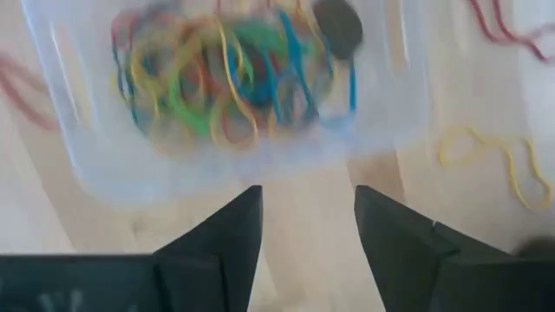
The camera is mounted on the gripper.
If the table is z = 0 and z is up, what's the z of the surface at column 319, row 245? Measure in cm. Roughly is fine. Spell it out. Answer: Zero centimetres.
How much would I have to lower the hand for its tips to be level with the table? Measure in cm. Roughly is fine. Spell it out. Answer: Thirteen centimetres.
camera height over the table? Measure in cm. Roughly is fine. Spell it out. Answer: Twenty-three centimetres.
